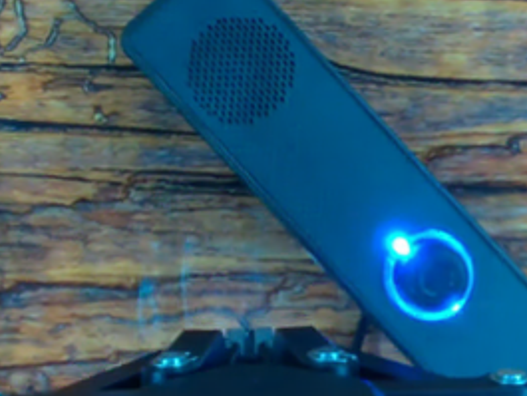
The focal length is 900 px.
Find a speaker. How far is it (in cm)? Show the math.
Position in the image: (219, 48)
Edge pixels: (350, 294), (452, 200)
Size in pixels = √((452 − 350)² + (294 − 200)²) = 139 px
Real size ≈ 5.7 cm
Depth = focal length × real size ÷ size in pixels = 900 × 5.7 ÷ 139 = 36.9 cm
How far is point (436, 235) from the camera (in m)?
0.365
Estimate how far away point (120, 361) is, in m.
0.420
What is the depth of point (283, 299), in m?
0.421
